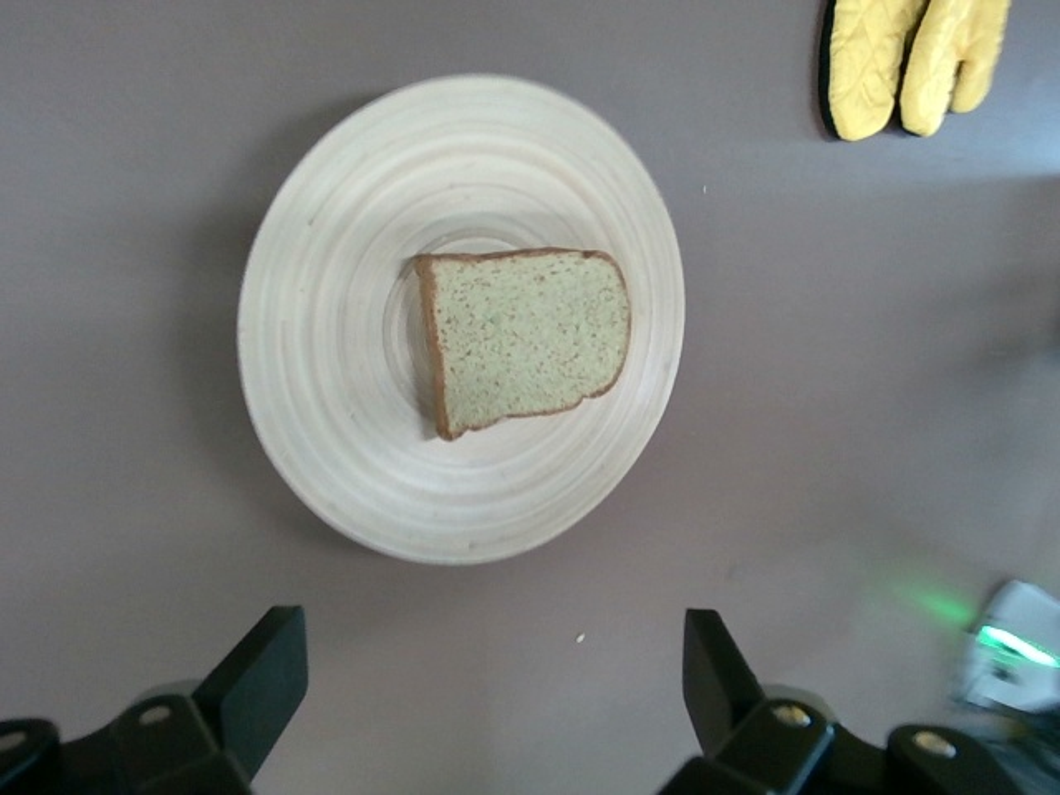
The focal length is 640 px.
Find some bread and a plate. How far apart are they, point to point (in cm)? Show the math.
Bread: at (527, 327), depth ~ 41.6 cm
Plate: at (476, 164), depth ~ 38.3 cm
Gap in the image plane ~ 9.8 cm
Depth gap = 41.6 - 38.3 = 3.3 cm
Total distance = sqrt(gap in the image plane**2 + depth gap**2) = sqrt(9.8**2 + 3.3**2) = 10.3 cm
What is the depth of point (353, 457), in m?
0.385
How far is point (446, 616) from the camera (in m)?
0.482
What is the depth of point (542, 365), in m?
0.427
